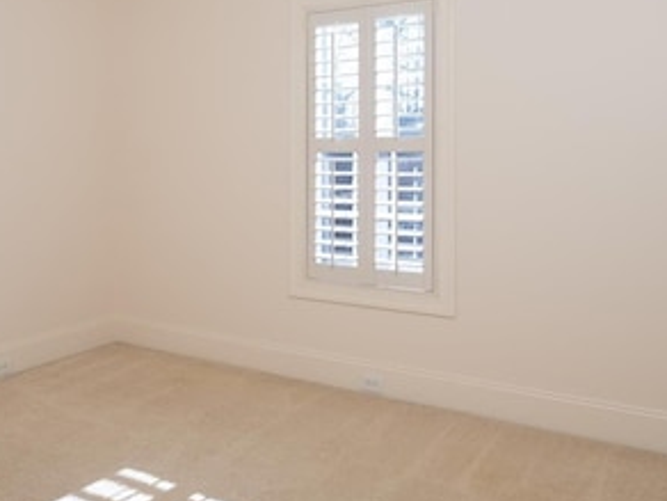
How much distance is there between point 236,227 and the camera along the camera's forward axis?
14.1ft

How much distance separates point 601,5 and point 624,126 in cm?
56

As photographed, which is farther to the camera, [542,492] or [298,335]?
[298,335]

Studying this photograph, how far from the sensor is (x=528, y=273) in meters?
3.52

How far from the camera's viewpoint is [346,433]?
134 inches

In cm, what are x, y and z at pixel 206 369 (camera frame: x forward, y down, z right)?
(427, 70, -78)

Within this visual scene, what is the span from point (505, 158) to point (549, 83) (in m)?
0.41

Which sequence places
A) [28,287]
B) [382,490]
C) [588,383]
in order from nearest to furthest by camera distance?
1. [382,490]
2. [588,383]
3. [28,287]

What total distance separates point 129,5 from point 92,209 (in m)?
1.42

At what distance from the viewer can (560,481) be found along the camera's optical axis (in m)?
3.01

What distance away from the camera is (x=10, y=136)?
12.9 ft

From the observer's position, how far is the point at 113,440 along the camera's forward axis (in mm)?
3217

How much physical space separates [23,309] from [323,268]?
6.01 feet

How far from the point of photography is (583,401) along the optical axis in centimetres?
346

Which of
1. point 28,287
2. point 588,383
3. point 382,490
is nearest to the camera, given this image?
point 382,490

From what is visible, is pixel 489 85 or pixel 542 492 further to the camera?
pixel 489 85

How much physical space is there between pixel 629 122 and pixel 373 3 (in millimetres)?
1416

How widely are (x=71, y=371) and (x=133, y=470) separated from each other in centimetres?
141

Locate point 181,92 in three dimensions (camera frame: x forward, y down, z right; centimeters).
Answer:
(440, -103, -100)

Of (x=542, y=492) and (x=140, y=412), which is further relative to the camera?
(x=140, y=412)

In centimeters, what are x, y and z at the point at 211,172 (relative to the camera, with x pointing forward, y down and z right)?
(436, -50, -79)

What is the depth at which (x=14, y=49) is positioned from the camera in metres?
3.89

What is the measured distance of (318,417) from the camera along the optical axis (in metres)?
3.58
